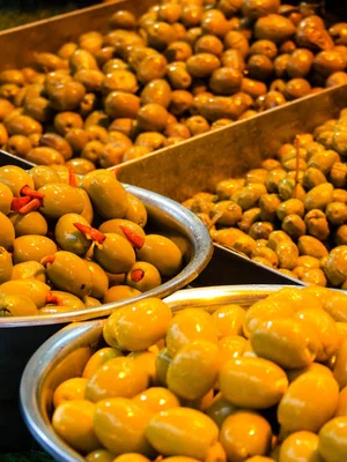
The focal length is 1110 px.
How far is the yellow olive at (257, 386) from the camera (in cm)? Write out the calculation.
Edge pixels: (217, 383), (289, 383)
Physical size ≈ 2.9 cm
Size in the image = 289 - 217 = 72 px
Distance = focal length * physical size / size in the image = 1110 * 2.9 / 72 = 44.7 cm
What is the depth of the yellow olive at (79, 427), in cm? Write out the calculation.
Edge pixels: (84, 399), (84, 453)
Physical size ≈ 2.3 cm
Size in the image = 453 - 399 = 54 px
Distance = focal length * physical size / size in the image = 1110 * 2.3 / 54 = 47.3 cm
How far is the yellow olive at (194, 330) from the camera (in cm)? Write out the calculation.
Edge pixels: (165, 338), (214, 323)
Physical size ≈ 2.3 cm
Size in the image = sqrt((214 - 165)^2 + (338 - 323)^2) = 51 px
Distance = focal length * physical size / size in the image = 1110 * 2.3 / 51 = 50.1 cm
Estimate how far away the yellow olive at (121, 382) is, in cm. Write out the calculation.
Edge pixels: (85, 386), (149, 378)
Physical size ≈ 2.8 cm
Size in the image = sqrt((149 - 85)^2 + (386 - 378)^2) = 64 px
Distance = focal length * physical size / size in the image = 1110 * 2.8 / 64 = 48.6 cm
